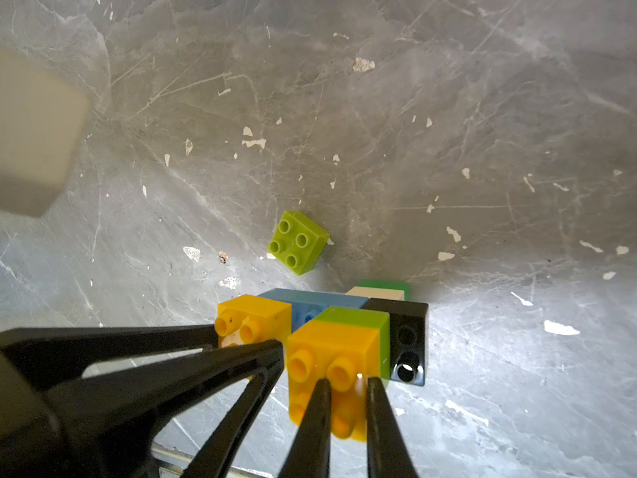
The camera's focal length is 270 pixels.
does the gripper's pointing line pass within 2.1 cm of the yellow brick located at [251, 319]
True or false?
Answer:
false
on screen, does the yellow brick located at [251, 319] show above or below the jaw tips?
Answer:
above
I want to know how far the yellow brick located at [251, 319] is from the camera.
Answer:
12.5 cm
